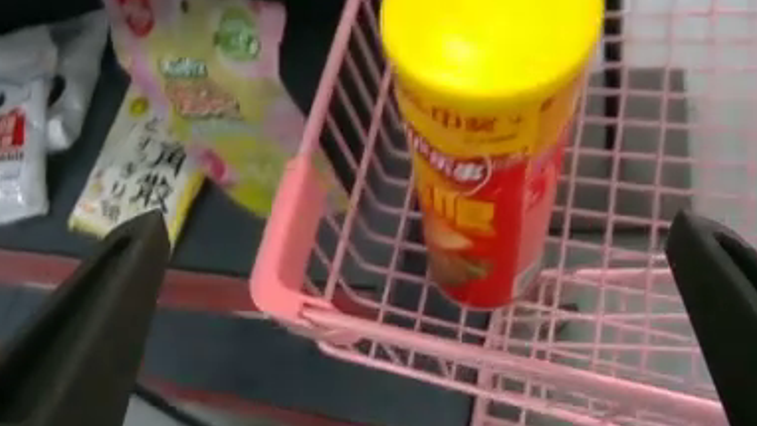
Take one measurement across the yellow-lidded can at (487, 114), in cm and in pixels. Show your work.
Physical size ≈ 6.3 cm
Endpoints: (396, 91), (567, 135)
Size in the image = √((567 − 396)² + (135 − 91)²) = 177 px
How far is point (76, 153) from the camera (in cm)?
69.2
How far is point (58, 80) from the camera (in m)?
0.708
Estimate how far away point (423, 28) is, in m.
0.205
